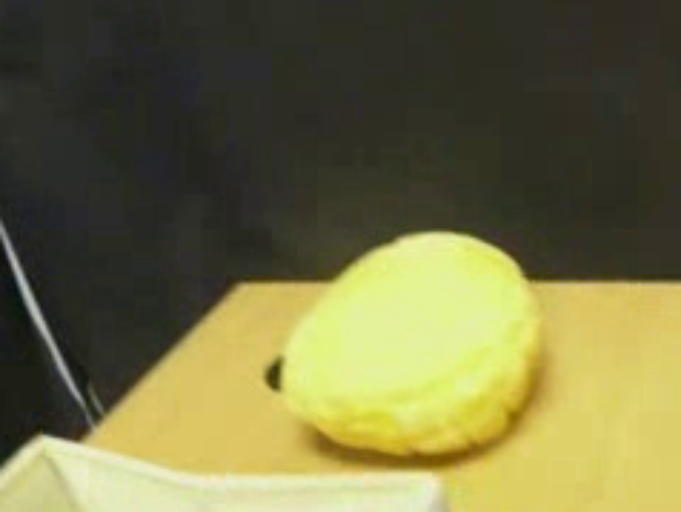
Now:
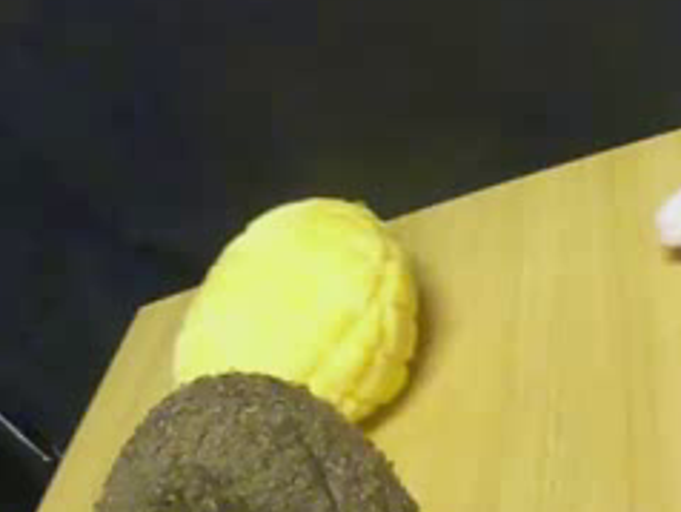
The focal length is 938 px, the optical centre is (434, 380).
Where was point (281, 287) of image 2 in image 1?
[427, 306]
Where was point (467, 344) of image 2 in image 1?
[566, 415]
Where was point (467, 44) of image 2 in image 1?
[651, 141]
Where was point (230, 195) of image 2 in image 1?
[367, 210]
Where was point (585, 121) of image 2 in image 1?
out of view
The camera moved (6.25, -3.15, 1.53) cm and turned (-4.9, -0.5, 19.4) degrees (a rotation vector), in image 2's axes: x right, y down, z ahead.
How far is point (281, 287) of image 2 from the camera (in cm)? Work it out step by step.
In image 1: (427, 306)
Lens distortion: too large to triangulate
Depth by eye ~ 52.2 cm
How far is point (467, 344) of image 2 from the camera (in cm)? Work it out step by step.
In image 1: (566, 415)
Lens distortion: small
With the camera's turn undone = (566, 415) rotated by (4.9, 0.5, -19.4) degrees = (565, 289)
Shift in x = 565 - 467 = 98 px
Pixels from centre = 565 - 434 = 131 px
Depth = (focal length * move right - pixels from centre * move ahead) / shift = (938 * 6.25 - 131 * 1.53) / 98 = (5862.5 - 200.43) / 98 = 5662.07 / 98 = 57.8 cm
